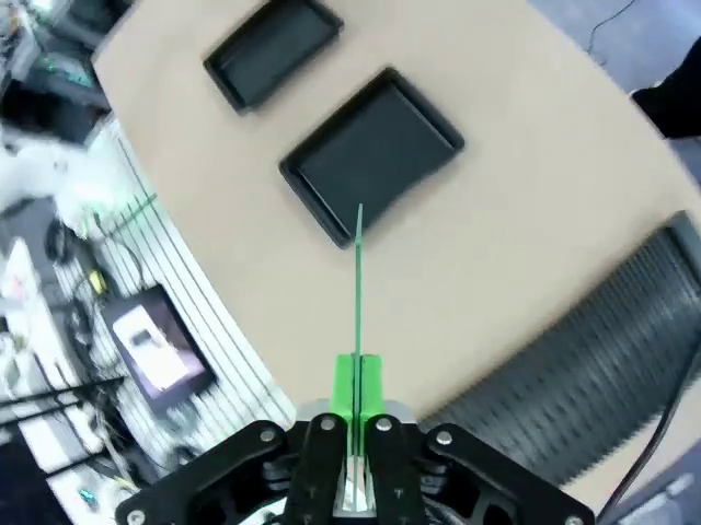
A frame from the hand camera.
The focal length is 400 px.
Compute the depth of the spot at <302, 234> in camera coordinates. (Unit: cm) 49.8 centimetres
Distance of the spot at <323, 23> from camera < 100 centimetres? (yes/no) Yes
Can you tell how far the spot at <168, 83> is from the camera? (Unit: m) 0.569 metres
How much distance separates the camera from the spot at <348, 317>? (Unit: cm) 48.1 centimetres
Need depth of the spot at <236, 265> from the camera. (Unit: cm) 53.2 centimetres
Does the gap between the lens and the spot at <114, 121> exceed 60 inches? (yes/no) No
